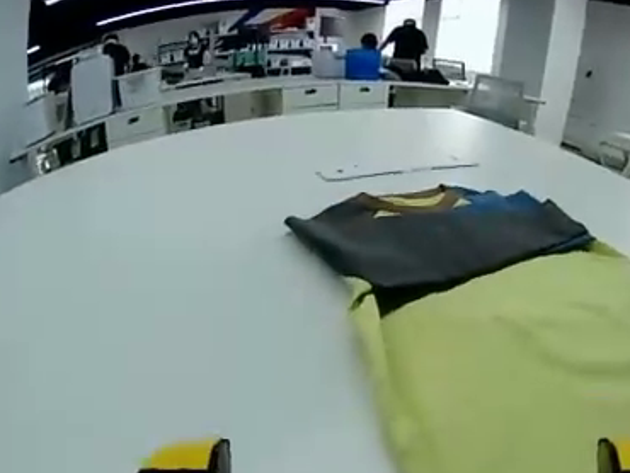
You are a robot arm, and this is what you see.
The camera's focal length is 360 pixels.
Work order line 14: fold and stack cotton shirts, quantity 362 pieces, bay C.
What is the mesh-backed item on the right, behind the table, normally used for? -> Sitting on.
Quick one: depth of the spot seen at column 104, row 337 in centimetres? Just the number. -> 25.3
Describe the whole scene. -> A garment with yellow-green, dark grey and blue parts lies partly folded on a large white table, with yellow and black gripper tips at the bottom edge. Behind it is a bright room with a long white counter, chairs and several people.
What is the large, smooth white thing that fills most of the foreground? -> It is a white tabletop.
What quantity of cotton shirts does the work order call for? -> 362 pieces
